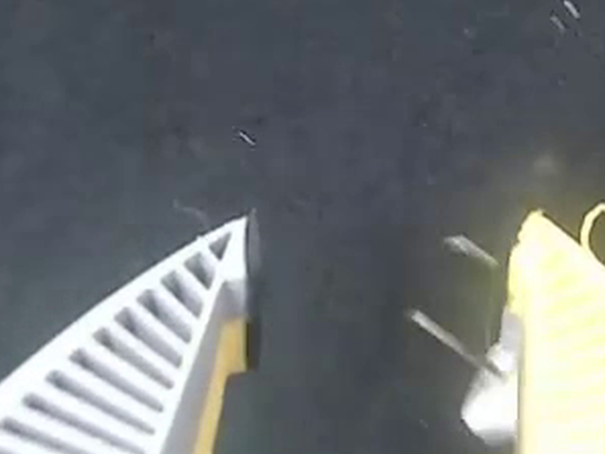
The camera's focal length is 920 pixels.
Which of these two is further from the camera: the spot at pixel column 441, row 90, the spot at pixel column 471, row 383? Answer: the spot at pixel column 441, row 90
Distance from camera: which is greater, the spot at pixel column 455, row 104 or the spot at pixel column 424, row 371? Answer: the spot at pixel column 455, row 104
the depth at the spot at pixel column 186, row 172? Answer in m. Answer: 0.211 m
